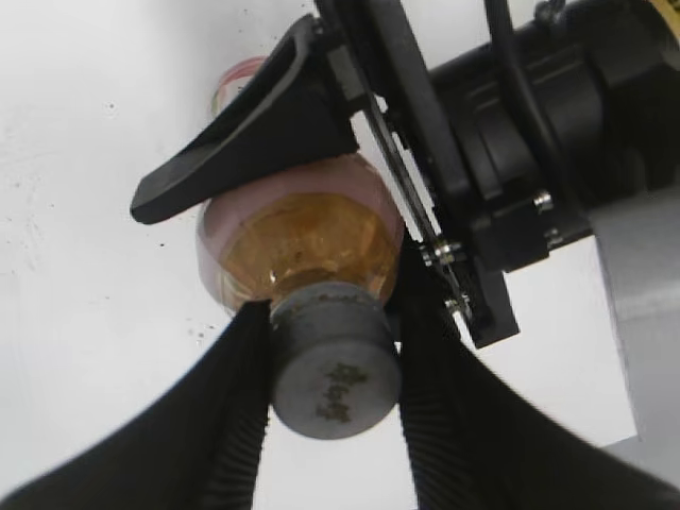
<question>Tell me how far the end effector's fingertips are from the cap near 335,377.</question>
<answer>1.8 cm</answer>
